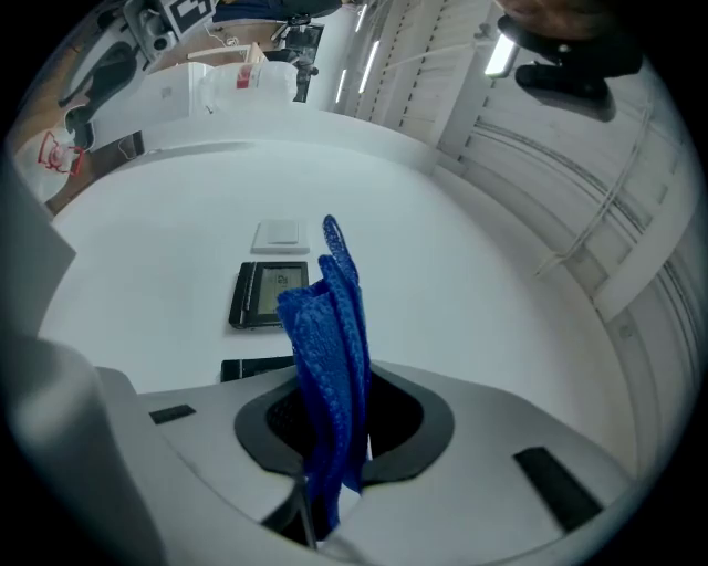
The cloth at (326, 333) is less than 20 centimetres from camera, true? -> Yep
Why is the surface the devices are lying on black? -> It isn't black; it's white.
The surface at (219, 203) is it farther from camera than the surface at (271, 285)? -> Yep
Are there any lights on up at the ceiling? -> Yes, several bright strip lights.
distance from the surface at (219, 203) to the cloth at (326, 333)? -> 40.0 centimetres
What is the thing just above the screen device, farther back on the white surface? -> It's a small, flat, white square object.
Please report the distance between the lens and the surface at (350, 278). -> 9.2 centimetres
